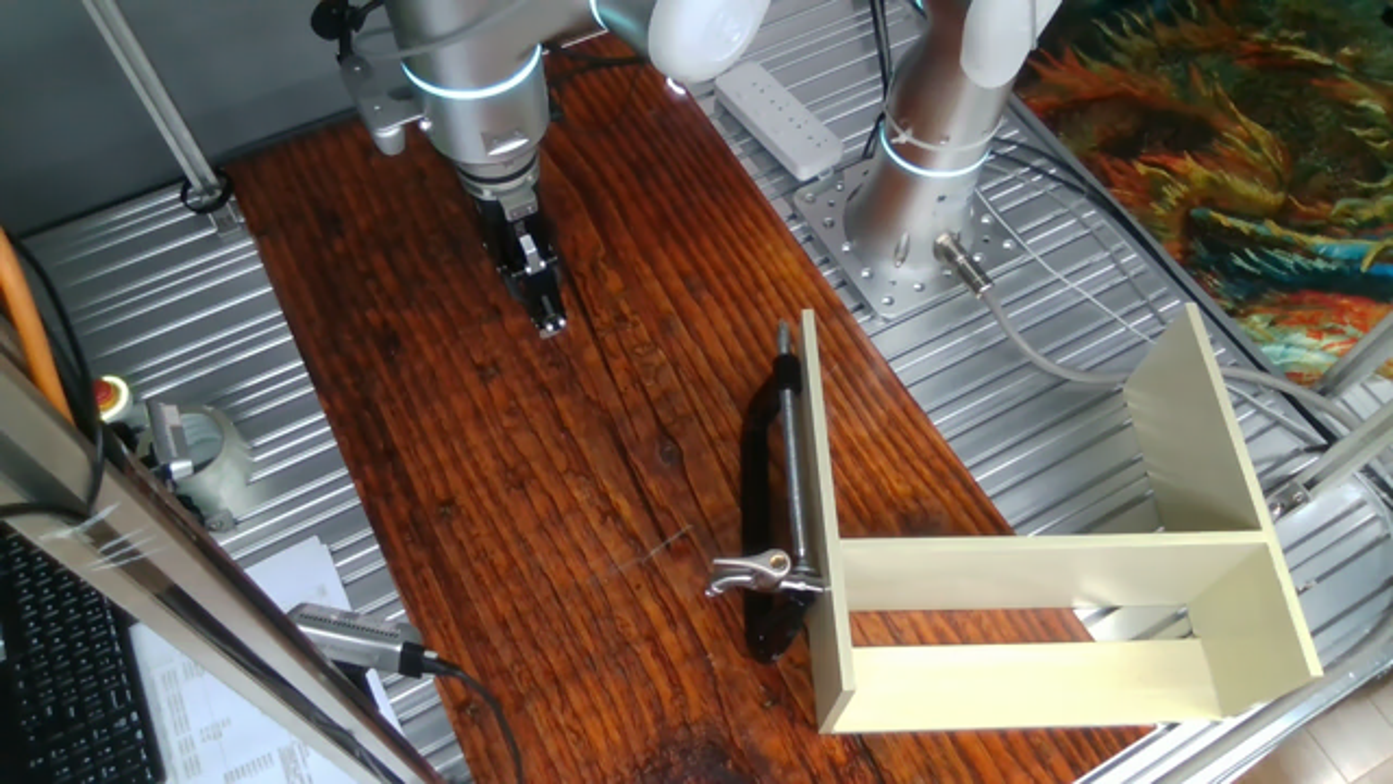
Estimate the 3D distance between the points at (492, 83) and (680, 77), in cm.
13.5
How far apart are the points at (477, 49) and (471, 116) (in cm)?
6.2
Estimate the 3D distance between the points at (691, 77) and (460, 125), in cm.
17.8
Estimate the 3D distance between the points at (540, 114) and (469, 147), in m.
0.061
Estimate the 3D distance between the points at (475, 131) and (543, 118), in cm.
6.1
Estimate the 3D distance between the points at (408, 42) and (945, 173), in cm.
63.5
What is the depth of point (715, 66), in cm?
68.5
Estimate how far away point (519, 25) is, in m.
0.684
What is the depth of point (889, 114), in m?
1.099
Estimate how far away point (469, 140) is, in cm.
74.8
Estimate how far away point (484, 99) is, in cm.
72.0
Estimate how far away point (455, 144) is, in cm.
75.5
